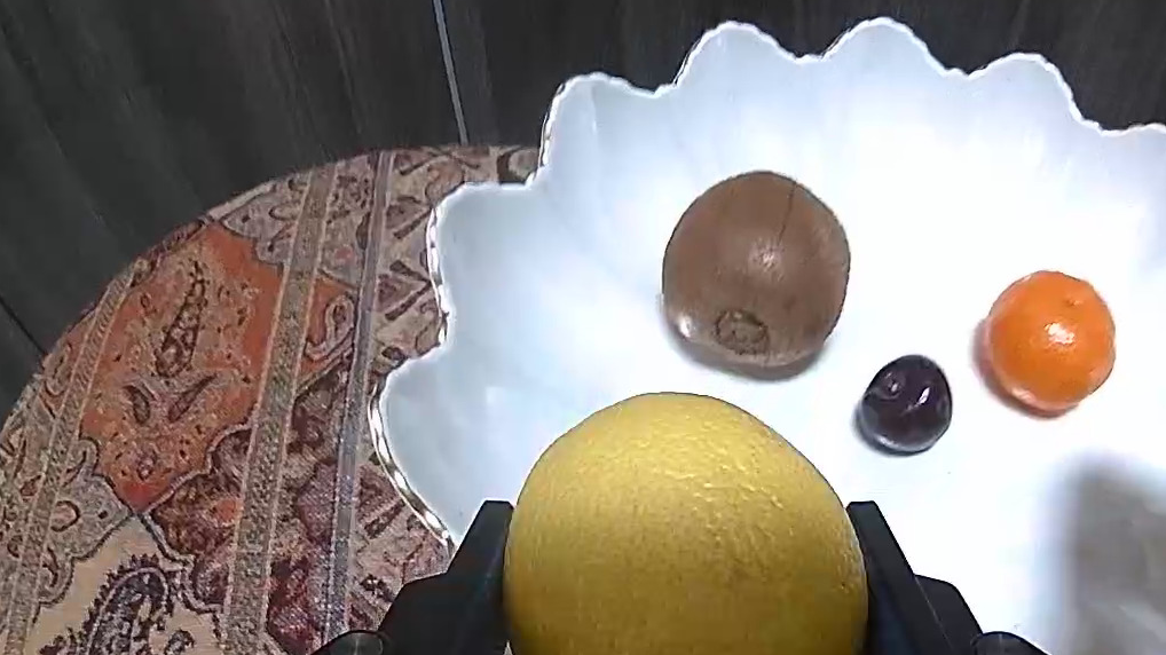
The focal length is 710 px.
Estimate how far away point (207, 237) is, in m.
0.264
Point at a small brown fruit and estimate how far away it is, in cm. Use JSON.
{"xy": [758, 258], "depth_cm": 19.1}
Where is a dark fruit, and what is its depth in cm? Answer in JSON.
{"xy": [905, 413], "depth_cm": 19.1}
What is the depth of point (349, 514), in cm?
19.2
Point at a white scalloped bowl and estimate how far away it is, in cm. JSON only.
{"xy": [1077, 537], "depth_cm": 18.7}
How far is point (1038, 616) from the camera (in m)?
0.172
